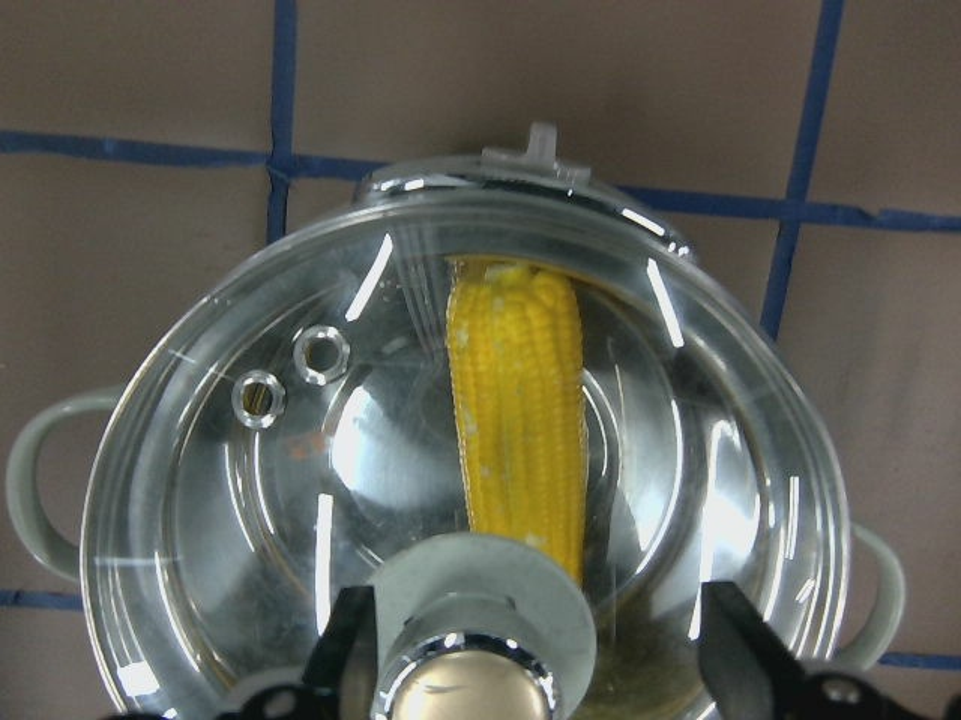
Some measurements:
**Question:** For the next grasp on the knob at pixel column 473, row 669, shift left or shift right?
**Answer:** left

